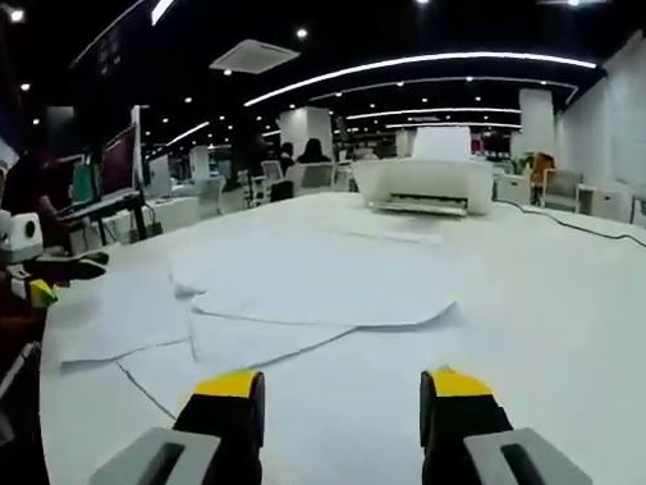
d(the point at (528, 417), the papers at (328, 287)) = 25.1 centimetres
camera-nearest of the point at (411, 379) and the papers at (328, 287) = the point at (411, 379)
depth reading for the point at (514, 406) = 11.4 centimetres
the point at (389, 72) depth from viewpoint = 436.0 centimetres
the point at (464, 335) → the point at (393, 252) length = 22.4 centimetres
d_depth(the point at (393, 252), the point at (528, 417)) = 31.0 centimetres
